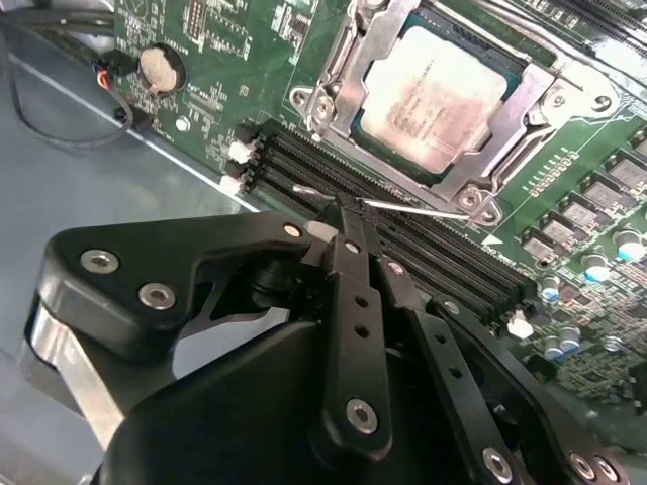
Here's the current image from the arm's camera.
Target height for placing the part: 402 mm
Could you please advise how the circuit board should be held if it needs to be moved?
Gently, by its edges
Camera distance of the thin locking lever at (413, 209) (centimeters)?
17.8
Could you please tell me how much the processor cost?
Sorry, the photo can't show its price
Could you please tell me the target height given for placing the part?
The target height given for placing the part is 402 mm.
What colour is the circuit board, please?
Green
Pixel (522, 179): less than 7.3 cm from camera? Yes or no?
no
What's the depth to the spot at (512, 140) (centimeters)?
14.1
